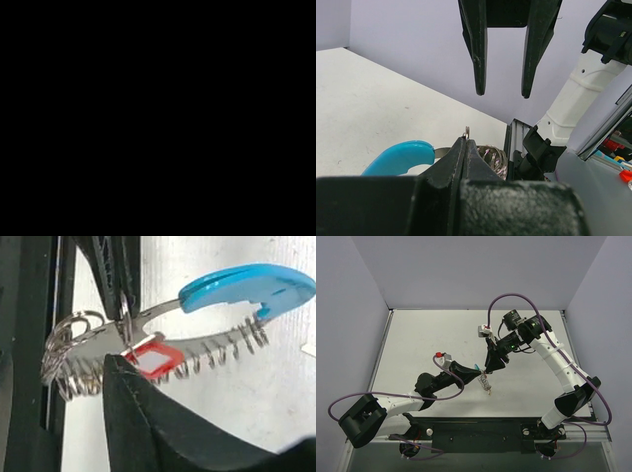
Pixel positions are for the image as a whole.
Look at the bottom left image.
which of the curved light-blue tag at [249, 289] and the point at [59, 450] does the camera see from farther away
Tell me briefly. Answer: The point at [59, 450] is deeper.
Estimate the camera's range to the point at [45, 314]. (in millimetres) Tell me briefly. Answer: The camera is 449 mm from the point at [45, 314].
What's the distance between the red tag at [152, 358] and the curved light-blue tag at [249, 289]? (in millimetres) Tell me briefly. Answer: I'd say 49 mm.
From the camera, how far is the red tag at [152, 358]? (in millimetres) Tell me briefly. Answer: Approximately 208 mm.
i need the depth for the point at [96, 416]
(in millimetres) Tell me briefly. Answer: Roughly 443 mm from the viewpoint.
Camera distance of the point at [41, 399]? (in millimetres) Tell me briefly. Answer: I'd say 454 mm.
